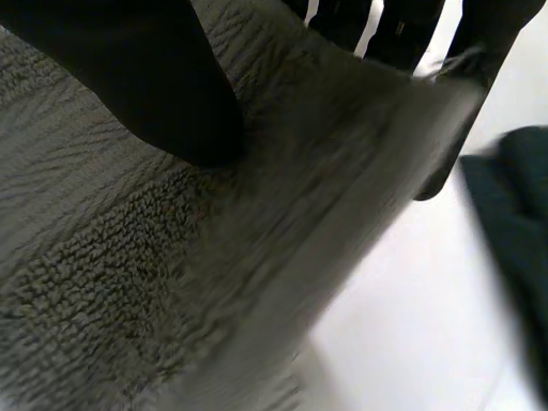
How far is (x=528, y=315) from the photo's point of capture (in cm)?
25.7

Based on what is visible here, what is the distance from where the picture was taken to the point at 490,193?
0.262 meters

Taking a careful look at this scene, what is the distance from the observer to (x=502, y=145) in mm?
270

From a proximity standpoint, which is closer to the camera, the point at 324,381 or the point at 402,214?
the point at 324,381

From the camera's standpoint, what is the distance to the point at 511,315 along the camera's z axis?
0.265 meters

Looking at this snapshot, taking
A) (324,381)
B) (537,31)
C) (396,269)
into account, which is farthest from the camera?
(537,31)

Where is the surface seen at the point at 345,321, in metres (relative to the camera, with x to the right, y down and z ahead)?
(0.033, 0.053, 0.195)

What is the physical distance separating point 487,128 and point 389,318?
188mm

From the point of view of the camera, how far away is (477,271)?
0.851 ft

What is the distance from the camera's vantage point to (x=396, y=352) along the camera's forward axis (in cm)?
20.7

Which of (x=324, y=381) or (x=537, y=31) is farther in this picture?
(x=537, y=31)

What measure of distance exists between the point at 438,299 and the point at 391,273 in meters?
0.037

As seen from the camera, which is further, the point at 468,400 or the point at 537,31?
the point at 537,31

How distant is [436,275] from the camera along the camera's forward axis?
0.778 feet

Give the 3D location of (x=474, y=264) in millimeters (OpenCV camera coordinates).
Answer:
(125, 37, 259)

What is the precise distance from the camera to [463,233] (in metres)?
0.262

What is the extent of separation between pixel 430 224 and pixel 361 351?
9.3 cm

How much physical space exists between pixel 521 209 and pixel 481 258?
1.55 inches

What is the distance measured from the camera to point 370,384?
0.635 ft

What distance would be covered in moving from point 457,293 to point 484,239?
1.87 inches

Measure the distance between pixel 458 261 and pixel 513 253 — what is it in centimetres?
3.4

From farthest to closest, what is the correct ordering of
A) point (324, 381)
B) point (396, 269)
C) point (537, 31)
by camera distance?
point (537, 31), point (396, 269), point (324, 381)

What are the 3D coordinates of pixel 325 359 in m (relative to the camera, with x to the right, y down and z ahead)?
(0.023, 0.066, 0.184)
